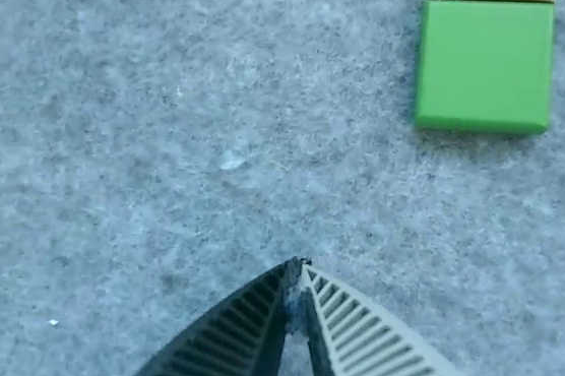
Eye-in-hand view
Measured side to side, is the green square larger than 1 centimetre? Answer yes or no.

yes

